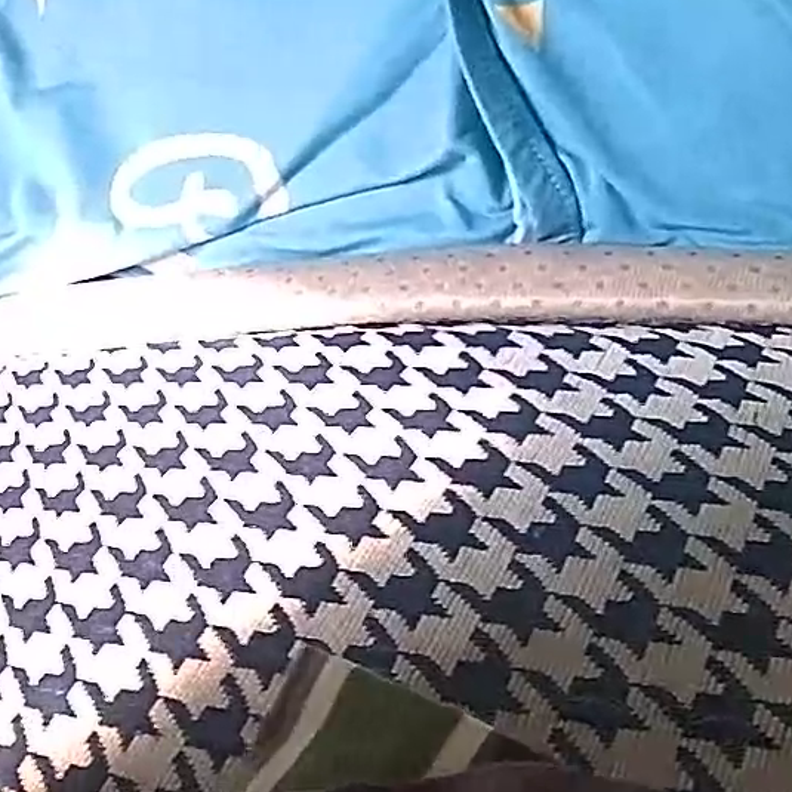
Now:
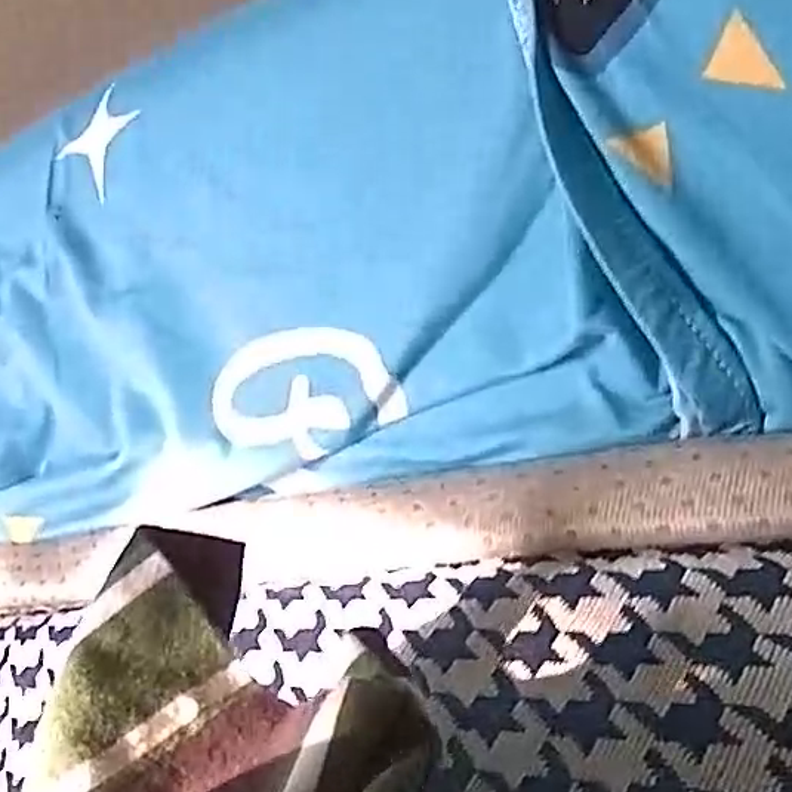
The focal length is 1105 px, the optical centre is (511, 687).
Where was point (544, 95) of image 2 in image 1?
out of view
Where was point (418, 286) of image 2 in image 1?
[314, 106]
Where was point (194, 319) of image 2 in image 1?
[107, 119]
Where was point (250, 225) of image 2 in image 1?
[176, 44]
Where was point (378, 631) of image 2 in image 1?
[252, 369]
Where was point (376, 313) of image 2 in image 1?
[274, 125]
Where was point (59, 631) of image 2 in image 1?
out of view
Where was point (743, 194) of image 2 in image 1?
[595, 60]
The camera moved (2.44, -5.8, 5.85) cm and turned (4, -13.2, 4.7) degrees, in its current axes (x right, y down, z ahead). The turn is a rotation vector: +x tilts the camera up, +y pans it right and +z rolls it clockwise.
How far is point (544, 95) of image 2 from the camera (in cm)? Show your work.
Match in image 1: out of view, so can't triangulate
Depth ~ 24.8 cm
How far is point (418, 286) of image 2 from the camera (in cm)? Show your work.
Match in image 1: (314, 106)
Lens distortion: too large to triangulate
Depth ~ 29.9 cm
